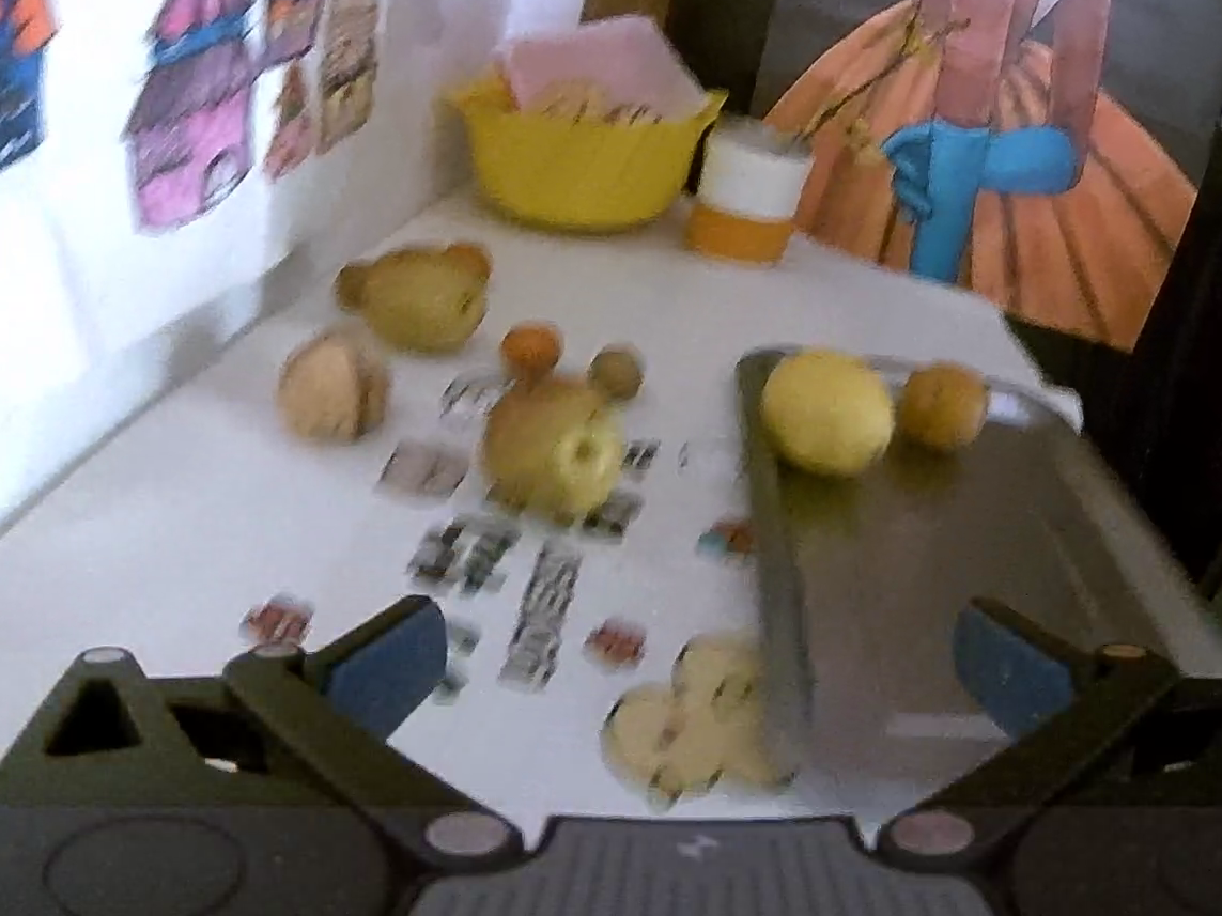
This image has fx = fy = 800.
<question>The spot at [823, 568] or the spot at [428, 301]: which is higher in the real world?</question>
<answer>spot at [428, 301]</answer>
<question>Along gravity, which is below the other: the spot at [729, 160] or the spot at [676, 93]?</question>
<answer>spot at [729, 160]</answer>
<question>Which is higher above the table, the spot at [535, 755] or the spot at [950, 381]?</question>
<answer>spot at [950, 381]</answer>
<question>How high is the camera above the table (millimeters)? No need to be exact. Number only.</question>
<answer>187</answer>
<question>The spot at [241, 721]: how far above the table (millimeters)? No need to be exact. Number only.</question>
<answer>105</answer>
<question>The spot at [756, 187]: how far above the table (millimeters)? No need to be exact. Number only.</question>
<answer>67</answer>
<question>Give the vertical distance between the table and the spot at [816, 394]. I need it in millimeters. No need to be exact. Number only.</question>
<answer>40</answer>
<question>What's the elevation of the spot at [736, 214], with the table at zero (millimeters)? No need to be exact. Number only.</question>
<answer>43</answer>
